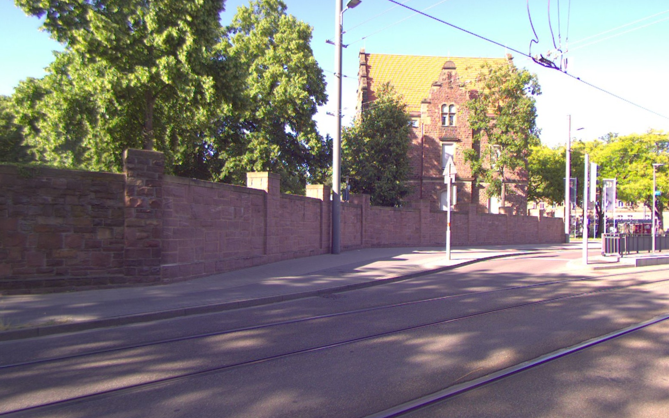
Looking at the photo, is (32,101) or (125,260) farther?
(32,101)

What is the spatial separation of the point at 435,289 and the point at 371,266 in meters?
3.37

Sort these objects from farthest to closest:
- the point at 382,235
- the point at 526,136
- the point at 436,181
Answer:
the point at 436,181 > the point at 526,136 > the point at 382,235

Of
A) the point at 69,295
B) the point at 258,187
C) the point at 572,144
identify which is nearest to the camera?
the point at 69,295

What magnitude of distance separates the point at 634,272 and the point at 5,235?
1695 cm

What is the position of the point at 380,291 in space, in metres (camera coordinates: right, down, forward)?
(1.00, 1.73, 9.10)

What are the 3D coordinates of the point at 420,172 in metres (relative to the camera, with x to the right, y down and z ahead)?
(8.92, -3.57, 43.51)

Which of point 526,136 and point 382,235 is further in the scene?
point 526,136

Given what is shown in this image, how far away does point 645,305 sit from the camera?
7.84 meters

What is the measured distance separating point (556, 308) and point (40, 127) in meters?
17.2

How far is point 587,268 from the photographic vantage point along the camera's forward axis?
47.3ft

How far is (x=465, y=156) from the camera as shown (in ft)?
134

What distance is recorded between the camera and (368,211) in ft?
71.2

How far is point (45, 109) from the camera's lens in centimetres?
1491

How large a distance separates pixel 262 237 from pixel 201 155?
28.1m

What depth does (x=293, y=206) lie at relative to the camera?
14.8 metres

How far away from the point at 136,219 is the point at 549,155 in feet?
204

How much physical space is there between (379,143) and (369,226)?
6.24 meters

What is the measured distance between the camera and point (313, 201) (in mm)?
16223

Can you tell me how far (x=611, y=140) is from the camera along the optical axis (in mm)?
50339

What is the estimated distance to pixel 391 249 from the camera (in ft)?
62.6

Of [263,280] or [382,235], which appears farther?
[382,235]

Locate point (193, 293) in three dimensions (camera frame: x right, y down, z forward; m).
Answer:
(-2.66, 1.53, 7.90)
